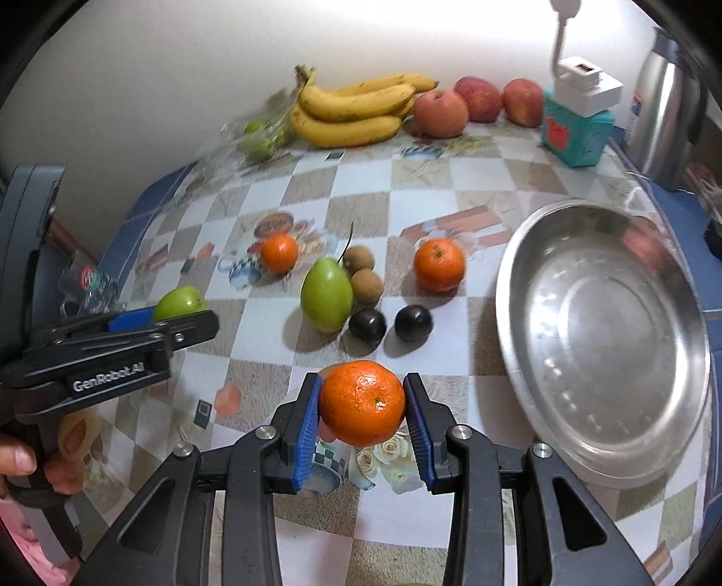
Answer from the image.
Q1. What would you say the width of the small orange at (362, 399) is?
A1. 0.035 meters

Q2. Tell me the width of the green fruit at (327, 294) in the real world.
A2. 0.037 meters

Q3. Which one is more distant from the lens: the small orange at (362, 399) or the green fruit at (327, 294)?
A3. The green fruit

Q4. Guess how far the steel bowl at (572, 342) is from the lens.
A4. 0.162 meters

